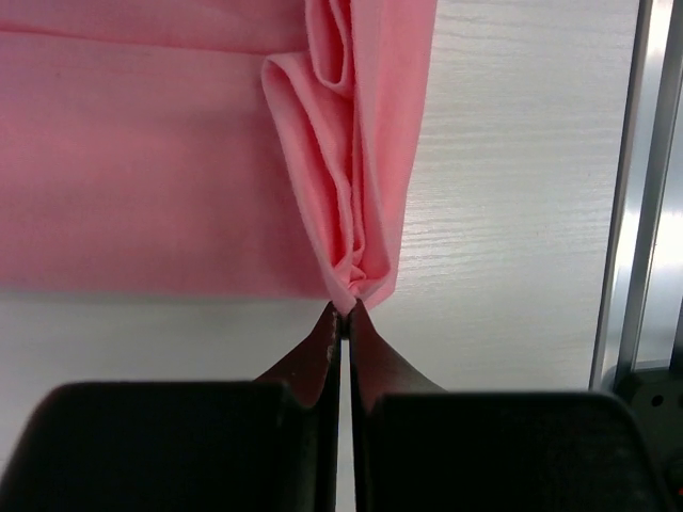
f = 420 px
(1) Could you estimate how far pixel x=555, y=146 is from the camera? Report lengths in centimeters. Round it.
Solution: Approximately 17cm.
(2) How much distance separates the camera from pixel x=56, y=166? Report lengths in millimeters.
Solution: Approximately 144mm.
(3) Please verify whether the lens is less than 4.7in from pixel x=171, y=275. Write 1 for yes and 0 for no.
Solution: 0
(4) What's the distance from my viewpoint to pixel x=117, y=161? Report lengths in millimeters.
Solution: Approximately 147mm.
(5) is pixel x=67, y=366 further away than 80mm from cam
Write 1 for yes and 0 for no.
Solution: 1
